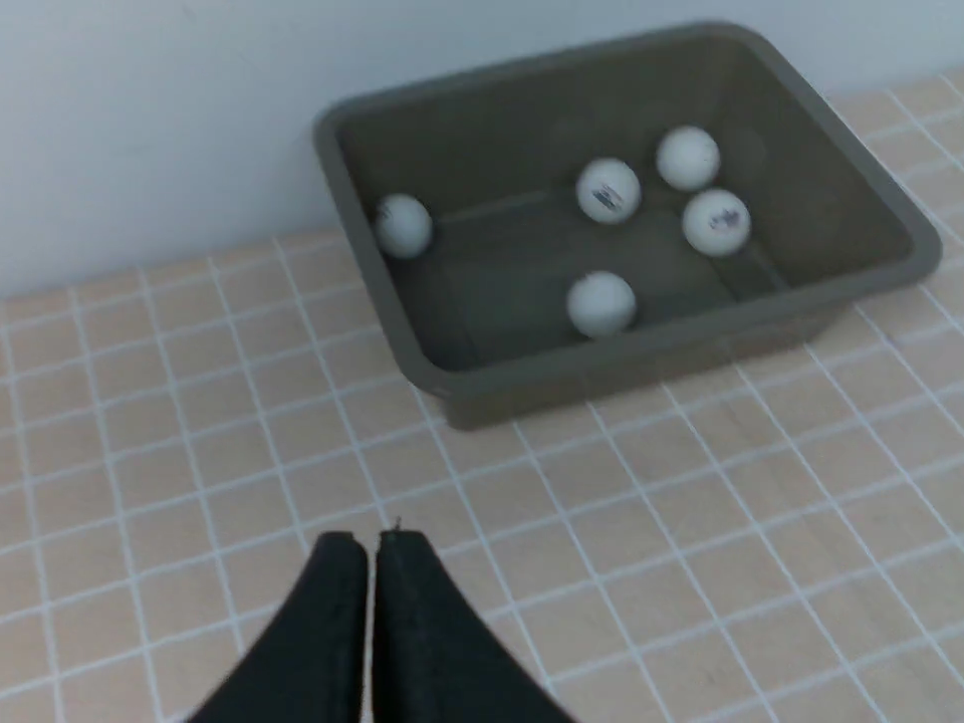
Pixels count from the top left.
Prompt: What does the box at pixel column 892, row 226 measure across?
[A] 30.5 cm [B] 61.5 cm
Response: A

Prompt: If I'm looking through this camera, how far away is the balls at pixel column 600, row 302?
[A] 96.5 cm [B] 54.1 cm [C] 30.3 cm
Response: B

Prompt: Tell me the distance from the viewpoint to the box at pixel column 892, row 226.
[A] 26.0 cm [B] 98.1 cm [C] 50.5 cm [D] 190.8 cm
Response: C

